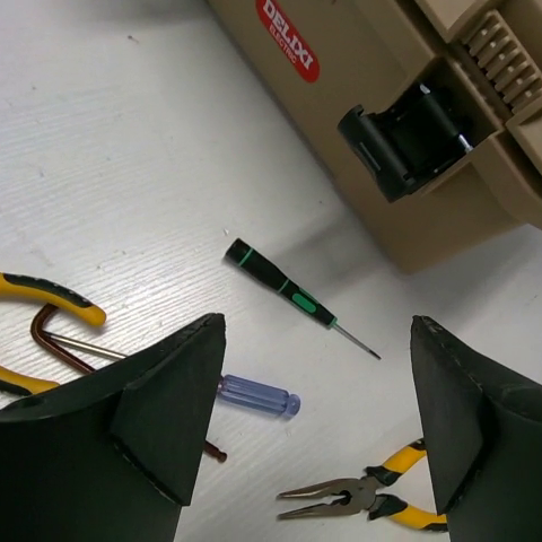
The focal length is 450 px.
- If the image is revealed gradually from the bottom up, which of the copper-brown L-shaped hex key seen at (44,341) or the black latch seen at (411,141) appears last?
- the black latch
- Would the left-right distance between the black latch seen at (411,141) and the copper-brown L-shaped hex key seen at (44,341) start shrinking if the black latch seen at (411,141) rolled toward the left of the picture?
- yes
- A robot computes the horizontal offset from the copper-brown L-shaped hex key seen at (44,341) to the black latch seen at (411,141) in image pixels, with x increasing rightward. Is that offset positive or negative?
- positive
